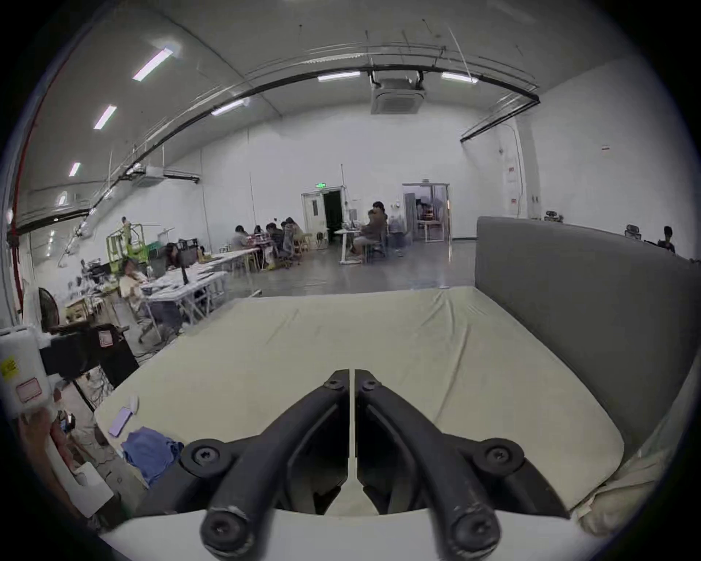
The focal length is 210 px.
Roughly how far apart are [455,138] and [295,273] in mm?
7152

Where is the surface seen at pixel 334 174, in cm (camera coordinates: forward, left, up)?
(656.9, 55.8, 368.8)

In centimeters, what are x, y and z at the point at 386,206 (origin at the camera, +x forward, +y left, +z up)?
(677.2, -122.5, 255.9)

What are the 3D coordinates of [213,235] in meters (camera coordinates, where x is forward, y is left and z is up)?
(7.504, 5.832, 1.936)

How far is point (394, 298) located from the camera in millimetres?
1335

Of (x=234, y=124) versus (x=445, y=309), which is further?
(x=234, y=124)

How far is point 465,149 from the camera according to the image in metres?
5.787

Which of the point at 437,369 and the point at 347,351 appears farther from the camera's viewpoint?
the point at 347,351

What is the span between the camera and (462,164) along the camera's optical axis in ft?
19.667

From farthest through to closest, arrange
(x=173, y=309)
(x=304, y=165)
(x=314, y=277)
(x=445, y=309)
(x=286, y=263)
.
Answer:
1. (x=304, y=165)
2. (x=286, y=263)
3. (x=314, y=277)
4. (x=173, y=309)
5. (x=445, y=309)

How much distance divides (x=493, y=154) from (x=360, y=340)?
8.703 m

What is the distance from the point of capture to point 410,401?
54.5 centimetres

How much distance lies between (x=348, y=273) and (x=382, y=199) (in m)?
3.941

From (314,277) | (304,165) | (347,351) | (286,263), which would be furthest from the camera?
(304,165)

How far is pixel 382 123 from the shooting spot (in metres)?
5.856

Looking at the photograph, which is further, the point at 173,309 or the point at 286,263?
the point at 286,263

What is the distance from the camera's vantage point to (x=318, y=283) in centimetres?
349.5

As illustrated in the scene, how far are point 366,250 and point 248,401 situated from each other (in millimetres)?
4045

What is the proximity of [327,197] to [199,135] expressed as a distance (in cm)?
594.7

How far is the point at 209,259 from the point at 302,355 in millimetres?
2529

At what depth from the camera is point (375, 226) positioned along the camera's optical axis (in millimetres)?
4244

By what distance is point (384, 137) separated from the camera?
237.11 inches

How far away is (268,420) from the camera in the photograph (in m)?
0.507
